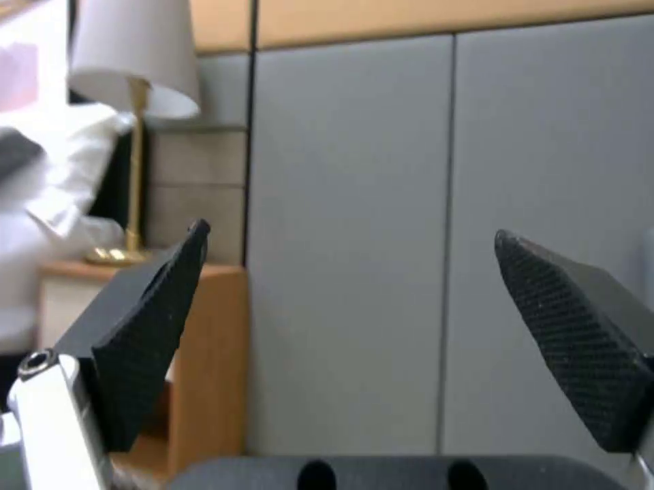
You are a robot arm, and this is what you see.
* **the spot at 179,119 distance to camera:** 39.0 inches
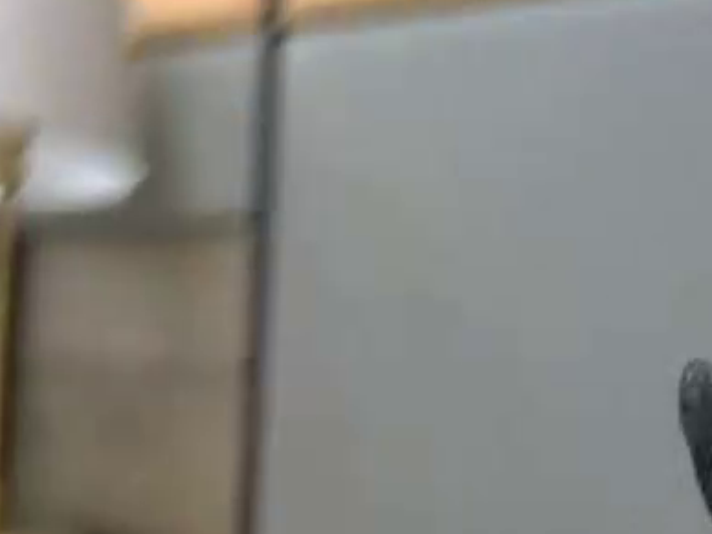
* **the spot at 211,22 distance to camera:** 41.2 inches
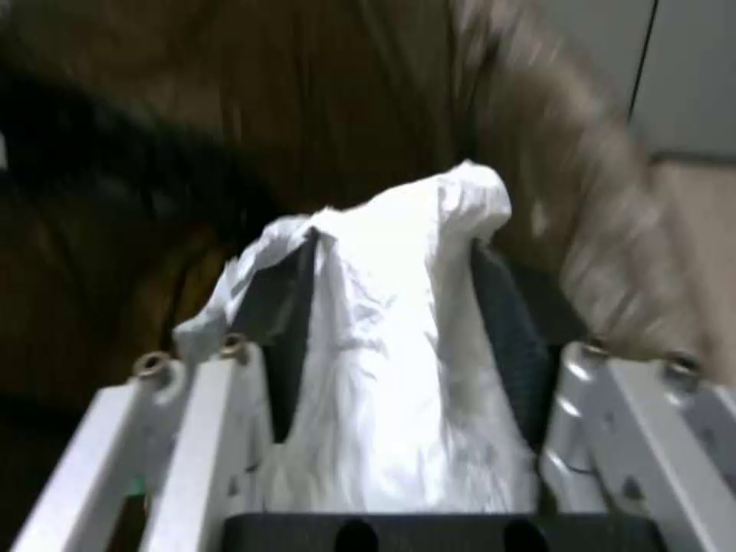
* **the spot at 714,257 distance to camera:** 23.5 inches
